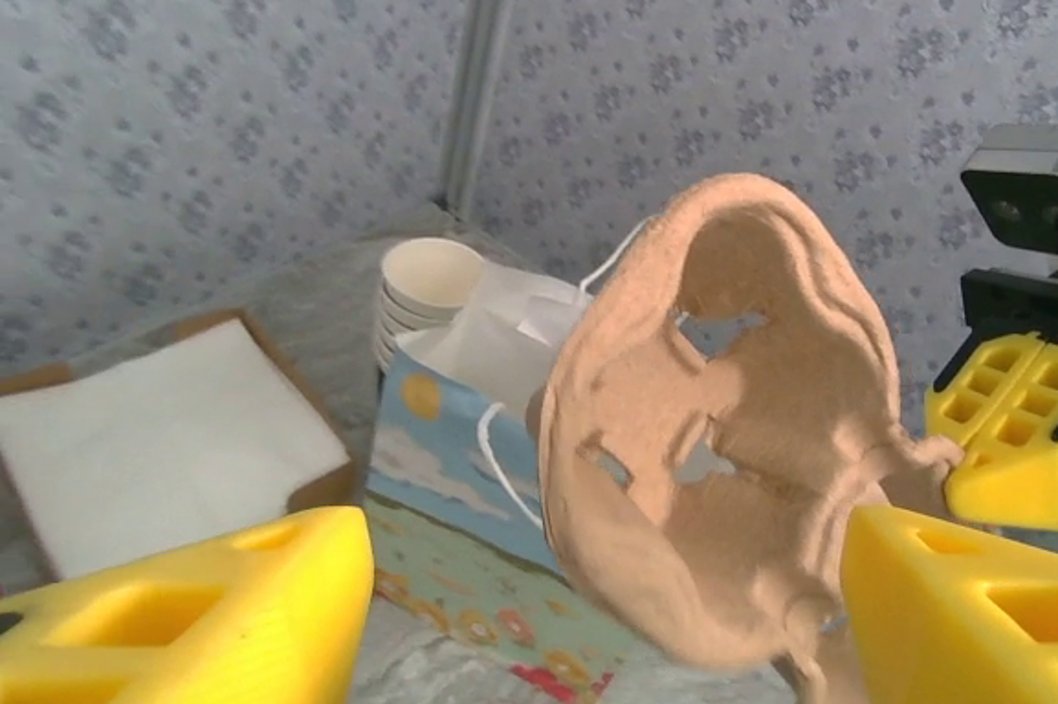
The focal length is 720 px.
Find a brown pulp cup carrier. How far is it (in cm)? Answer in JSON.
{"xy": [719, 567], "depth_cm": 19.0}
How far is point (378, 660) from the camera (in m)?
0.528
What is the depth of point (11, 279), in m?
0.588
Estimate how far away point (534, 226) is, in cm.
100.3
